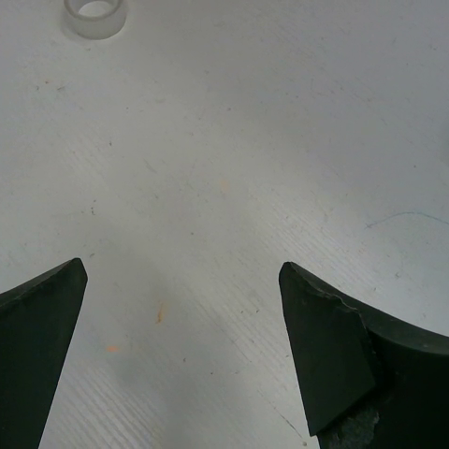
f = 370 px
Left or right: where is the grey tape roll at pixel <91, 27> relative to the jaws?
left
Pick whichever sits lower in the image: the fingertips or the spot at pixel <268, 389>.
the spot at pixel <268, 389>
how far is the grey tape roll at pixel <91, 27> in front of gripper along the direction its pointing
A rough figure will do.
24 centimeters
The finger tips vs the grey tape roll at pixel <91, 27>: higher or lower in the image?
lower
